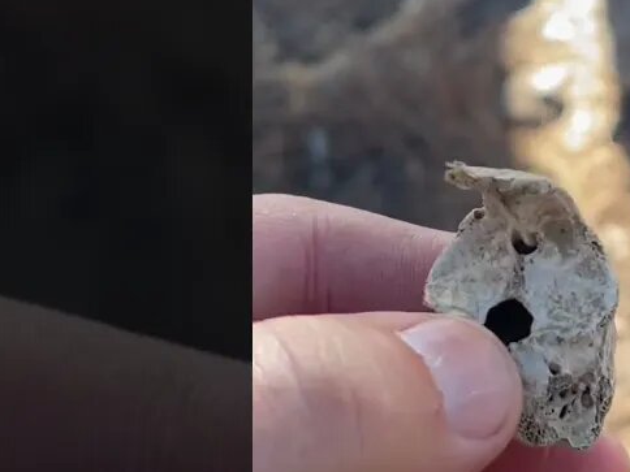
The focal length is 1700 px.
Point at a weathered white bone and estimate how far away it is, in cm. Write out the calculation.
Location: (544, 289)
Edges: (484, 168), (587, 449)
Size in pixels = sqrt((587 - 484)^2 + (449 - 168)^2) = 299 px
Actual size ≈ 3.6 cm
Depth = focal length * actual size / size in pixels = 1700 * 3.6 / 299 = 20.5 cm
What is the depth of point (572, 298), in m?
0.20
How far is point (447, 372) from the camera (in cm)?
18.3
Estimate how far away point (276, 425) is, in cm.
16.4
